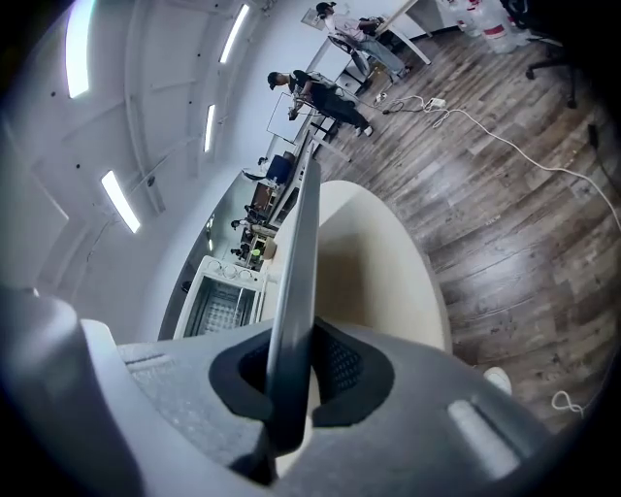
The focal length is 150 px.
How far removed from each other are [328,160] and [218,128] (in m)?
3.54

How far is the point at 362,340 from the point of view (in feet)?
0.23

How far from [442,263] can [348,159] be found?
1938mm

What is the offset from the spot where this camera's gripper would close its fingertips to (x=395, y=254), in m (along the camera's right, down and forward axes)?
(0.087, -0.044, 0.015)

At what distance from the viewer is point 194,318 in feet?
1.42

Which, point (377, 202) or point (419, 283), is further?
point (377, 202)

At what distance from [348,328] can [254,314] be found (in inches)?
19.28

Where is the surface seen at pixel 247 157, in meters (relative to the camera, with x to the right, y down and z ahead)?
(-2.046, -3.015, 4.391)

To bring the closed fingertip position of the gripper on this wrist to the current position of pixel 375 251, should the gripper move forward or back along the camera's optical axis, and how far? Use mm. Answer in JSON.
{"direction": "forward", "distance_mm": 36}

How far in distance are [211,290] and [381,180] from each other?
1.61 meters

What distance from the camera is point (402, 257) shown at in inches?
4.50

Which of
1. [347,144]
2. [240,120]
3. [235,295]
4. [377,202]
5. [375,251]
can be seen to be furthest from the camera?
[240,120]

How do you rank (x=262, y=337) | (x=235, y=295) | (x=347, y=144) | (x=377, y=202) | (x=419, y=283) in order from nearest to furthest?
1. (x=262, y=337)
2. (x=419, y=283)
3. (x=377, y=202)
4. (x=235, y=295)
5. (x=347, y=144)

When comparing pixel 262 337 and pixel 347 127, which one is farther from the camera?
pixel 347 127

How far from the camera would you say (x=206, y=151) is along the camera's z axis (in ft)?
9.89

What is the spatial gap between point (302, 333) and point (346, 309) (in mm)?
84

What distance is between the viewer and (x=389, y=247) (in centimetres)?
13.0

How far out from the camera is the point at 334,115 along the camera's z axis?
1.67m

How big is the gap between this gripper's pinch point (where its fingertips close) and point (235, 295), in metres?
0.67

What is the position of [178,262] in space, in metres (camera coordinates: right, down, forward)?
(-2.981, 0.398, 2.713)

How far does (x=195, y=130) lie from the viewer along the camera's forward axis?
8.519 ft

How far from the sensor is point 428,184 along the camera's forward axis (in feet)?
2.66

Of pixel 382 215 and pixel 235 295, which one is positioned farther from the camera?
pixel 235 295

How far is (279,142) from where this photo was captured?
3.92m

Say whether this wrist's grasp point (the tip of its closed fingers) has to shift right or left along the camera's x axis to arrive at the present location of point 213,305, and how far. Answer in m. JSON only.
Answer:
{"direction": "left", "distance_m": 0.463}

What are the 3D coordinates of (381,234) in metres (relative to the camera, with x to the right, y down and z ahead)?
(0.078, -0.011, 0.144)
